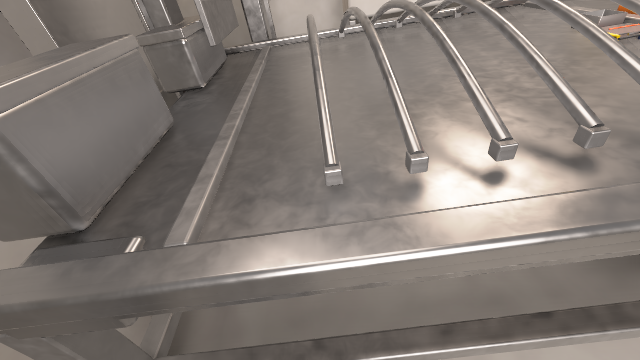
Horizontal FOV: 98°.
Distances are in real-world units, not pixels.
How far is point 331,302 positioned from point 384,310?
0.222m

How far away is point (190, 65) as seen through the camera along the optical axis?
1.444m

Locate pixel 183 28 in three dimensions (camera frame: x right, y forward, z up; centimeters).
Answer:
(-66.9, 136.1, 74.2)

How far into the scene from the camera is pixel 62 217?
2.131 ft

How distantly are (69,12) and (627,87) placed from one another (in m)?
2.363

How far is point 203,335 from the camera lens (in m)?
1.160

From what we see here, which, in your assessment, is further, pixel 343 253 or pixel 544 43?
pixel 544 43

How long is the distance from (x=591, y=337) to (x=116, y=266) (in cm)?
118.0

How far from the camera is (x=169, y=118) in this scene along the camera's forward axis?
1.121 m

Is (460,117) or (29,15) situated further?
(29,15)

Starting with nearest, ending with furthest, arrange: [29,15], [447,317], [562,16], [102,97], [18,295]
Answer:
[18,295] < [102,97] < [562,16] < [447,317] < [29,15]

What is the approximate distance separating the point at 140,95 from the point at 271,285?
0.877 meters

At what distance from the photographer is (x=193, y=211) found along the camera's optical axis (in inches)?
25.72

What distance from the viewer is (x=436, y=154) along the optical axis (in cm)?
74.2

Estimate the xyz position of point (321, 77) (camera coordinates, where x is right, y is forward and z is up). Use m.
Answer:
(0.004, 0.813, 0.300)

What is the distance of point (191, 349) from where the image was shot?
44.19 inches

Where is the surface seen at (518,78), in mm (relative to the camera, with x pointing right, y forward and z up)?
(745, 1043, 381)

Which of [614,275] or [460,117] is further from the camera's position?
[614,275]

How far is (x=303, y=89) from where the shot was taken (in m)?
1.290

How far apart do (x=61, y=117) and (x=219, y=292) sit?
0.596 meters

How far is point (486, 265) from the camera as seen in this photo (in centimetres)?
44.9

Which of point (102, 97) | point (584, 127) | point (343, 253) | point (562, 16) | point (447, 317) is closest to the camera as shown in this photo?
point (343, 253)

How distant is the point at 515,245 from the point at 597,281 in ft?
3.583
